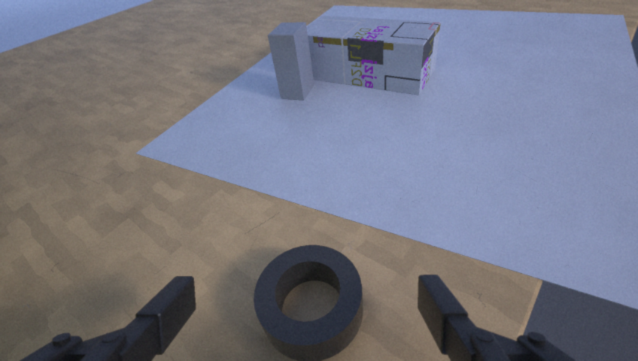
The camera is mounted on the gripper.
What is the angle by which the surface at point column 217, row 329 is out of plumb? approx. 90°
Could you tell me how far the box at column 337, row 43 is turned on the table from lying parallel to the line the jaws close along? approx. 28°
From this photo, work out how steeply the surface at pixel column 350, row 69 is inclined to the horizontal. approx. 90°
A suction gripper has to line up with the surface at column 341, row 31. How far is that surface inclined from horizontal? approx. 0°
